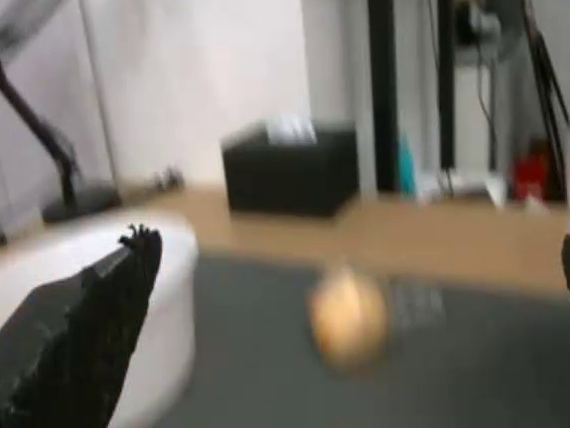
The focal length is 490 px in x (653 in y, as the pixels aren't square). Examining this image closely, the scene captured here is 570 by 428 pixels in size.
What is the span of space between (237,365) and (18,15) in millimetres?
740

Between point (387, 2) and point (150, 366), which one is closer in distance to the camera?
point (150, 366)

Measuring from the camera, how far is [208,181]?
106.9cm

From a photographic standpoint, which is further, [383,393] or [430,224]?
[430,224]

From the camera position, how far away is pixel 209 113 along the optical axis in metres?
1.029

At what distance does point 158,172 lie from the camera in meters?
1.146

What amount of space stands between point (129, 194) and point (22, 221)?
8.01 inches

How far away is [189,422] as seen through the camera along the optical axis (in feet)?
1.455

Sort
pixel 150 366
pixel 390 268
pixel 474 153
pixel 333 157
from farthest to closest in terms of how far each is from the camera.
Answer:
pixel 474 153 → pixel 333 157 → pixel 390 268 → pixel 150 366

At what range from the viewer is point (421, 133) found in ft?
4.553

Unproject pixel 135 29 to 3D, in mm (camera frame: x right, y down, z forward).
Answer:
(-315, -293, 1084)

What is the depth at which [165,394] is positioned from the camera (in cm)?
45.3

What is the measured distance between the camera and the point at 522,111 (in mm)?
2875

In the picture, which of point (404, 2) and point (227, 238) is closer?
point (227, 238)

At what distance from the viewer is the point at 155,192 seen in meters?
1.048

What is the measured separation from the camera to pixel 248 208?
33.91 inches

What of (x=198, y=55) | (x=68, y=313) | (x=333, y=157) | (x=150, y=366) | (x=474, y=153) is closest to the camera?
(x=68, y=313)

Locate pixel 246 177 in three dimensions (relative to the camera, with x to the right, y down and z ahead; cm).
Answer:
(-6.5, -4.6, 84.4)

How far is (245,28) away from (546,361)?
702 millimetres

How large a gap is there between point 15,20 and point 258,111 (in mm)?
459

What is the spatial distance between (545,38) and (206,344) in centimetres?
281.8

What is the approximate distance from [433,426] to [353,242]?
13.33 inches

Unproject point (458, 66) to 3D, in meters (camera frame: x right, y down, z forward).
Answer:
(0.654, -0.417, 1.818)
